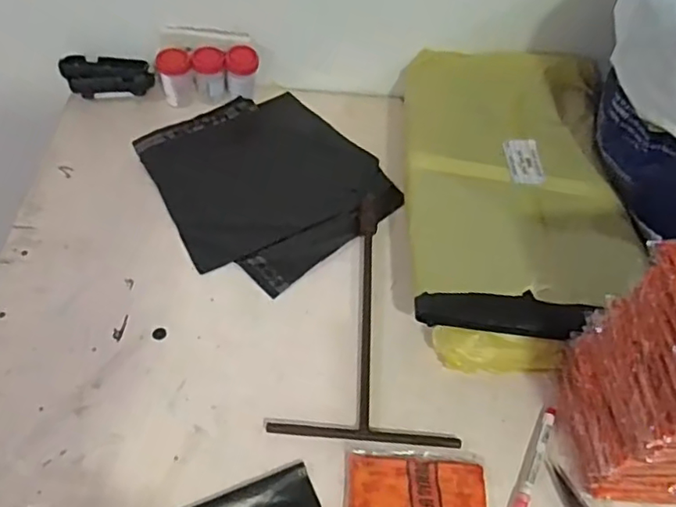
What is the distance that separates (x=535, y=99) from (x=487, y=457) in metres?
0.46

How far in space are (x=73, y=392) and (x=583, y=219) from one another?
564mm

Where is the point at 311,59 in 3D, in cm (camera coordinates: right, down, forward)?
(-3.9, -28.1, 85.0)

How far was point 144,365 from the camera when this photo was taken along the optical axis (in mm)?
579

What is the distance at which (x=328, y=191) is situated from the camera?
0.74 m

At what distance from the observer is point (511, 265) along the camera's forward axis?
2.020ft

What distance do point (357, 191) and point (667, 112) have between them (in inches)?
13.49

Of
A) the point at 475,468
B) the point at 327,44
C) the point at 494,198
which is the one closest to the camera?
the point at 475,468

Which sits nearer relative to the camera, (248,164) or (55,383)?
(55,383)

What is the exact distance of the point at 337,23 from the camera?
830mm

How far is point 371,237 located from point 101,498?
384mm

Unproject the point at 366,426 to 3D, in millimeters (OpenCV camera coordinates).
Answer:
(27, 164, 551)

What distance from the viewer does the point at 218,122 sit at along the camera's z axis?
0.80 metres

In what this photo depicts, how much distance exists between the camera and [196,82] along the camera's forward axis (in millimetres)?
802

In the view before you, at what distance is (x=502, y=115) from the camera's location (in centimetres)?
75.7

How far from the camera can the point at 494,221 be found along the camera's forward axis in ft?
2.15

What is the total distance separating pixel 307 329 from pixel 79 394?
0.23m

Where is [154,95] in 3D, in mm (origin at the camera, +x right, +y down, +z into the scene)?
(-255, -219, 811)

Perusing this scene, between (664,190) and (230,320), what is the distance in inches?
18.82

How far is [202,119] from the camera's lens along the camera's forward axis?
0.80 metres

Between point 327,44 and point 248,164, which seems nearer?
point 248,164

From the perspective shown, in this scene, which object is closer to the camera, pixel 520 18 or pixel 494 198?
pixel 494 198

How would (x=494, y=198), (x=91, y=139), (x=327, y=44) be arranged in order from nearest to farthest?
(x=494, y=198)
(x=91, y=139)
(x=327, y=44)
